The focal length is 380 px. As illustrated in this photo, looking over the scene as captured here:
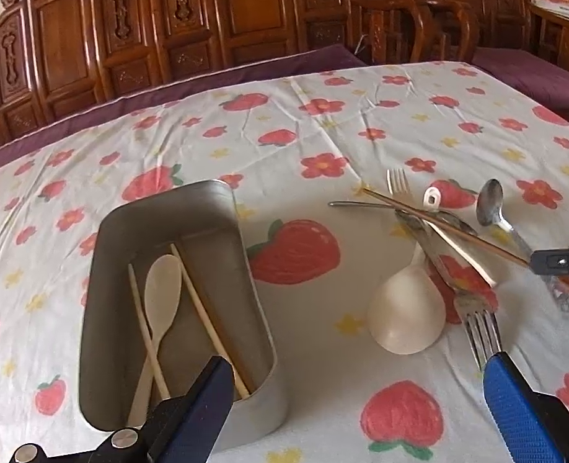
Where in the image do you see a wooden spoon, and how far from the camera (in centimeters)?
(162,289), 28.6 centimeters

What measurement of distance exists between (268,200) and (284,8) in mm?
1080

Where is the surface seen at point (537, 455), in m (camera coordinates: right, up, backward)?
(0.056, -0.051, -0.062)

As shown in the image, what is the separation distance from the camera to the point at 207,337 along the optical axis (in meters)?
0.269

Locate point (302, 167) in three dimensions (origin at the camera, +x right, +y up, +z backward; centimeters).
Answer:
(1.9, 7.2, -42.8)

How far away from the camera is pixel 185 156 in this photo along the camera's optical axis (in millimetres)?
492

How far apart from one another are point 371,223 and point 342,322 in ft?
0.372

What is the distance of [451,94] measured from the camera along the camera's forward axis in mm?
579

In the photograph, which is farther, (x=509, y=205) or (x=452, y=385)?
(x=509, y=205)

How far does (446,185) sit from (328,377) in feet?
0.805

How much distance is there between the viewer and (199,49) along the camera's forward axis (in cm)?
120.1

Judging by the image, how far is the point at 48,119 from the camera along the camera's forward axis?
1198 mm

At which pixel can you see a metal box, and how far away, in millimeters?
[261,395], 178 millimeters

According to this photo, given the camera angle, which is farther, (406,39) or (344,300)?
(406,39)

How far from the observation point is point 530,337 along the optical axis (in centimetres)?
22.3

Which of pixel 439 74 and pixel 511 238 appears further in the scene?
pixel 439 74

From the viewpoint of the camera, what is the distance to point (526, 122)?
48.2 centimetres

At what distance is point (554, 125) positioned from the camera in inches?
18.70

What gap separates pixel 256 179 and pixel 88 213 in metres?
0.214
